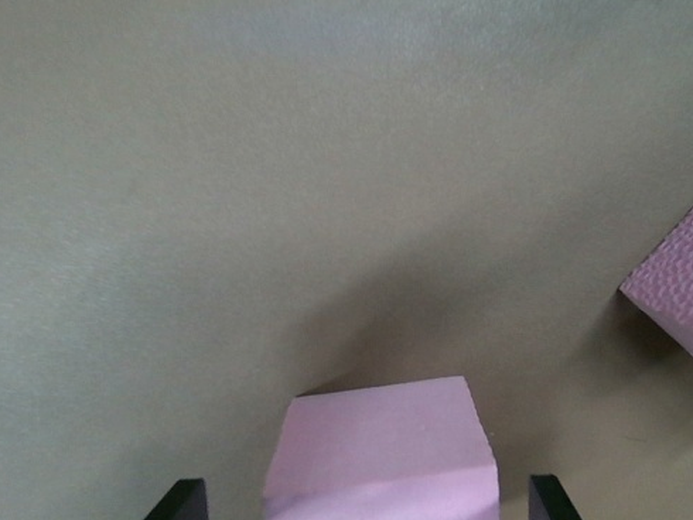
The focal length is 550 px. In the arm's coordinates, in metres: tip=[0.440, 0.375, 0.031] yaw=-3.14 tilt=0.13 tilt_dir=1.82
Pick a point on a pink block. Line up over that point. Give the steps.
Pink block: pixel (381, 493)
Where the gripper would land: (369, 483)
Offset right in the picture ≈ 0.004 m
Offset up in the picture ≈ 0.013 m
Picture right, in the arm's axes = (cos(yaw), sin(yaw)) = (cos(-3.14), sin(-3.14)) = (-1.000, -0.002)
Picture up, in the arm's axes = (-sin(yaw), cos(yaw)) = (0.002, -1.000)
Move = offset right * picture right + offset up * picture up = 0.004 * (-1.000, -0.002) + 0.013 * (0.002, -1.000) = (-0.004, -0.013) m
Target = tip + move = (0.440, 0.375) + (-0.004, -0.013) = (0.436, 0.362) m
Length of the move = sqrt((-0.004)^2 + (-0.013)^2) = 0.014 m
Lined up already (within 0.02 m)? 0.014 < 0.02, so yes
